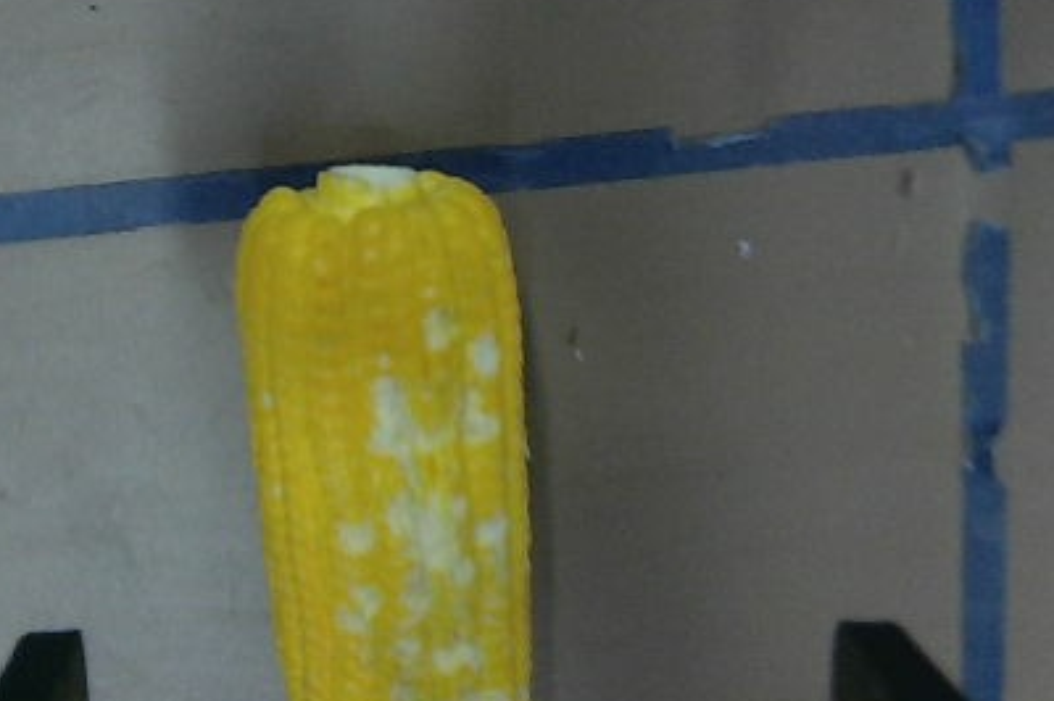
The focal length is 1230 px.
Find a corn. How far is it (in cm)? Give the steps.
Position in the image: (375, 278)
Opposite edges: (261, 513), (524, 501)
Apparent span = sqrt((524 - 261)**2 + (513 - 501)**2) = 263 px
True span ~ 4.8 cm
Depth = focal length * true span / apparent span = 1230 * 4.8 / 263 = 22.4 cm
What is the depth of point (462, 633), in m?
0.222
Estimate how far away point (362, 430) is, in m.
0.209
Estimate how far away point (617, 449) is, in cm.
26.7
